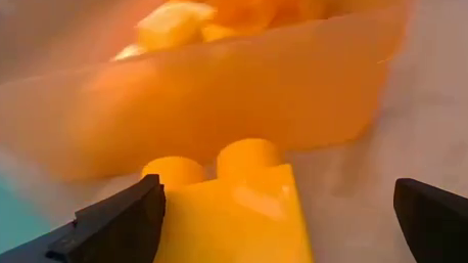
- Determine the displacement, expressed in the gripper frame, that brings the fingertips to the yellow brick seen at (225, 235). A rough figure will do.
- 17 mm to the left, 7 mm down and 10 mm back
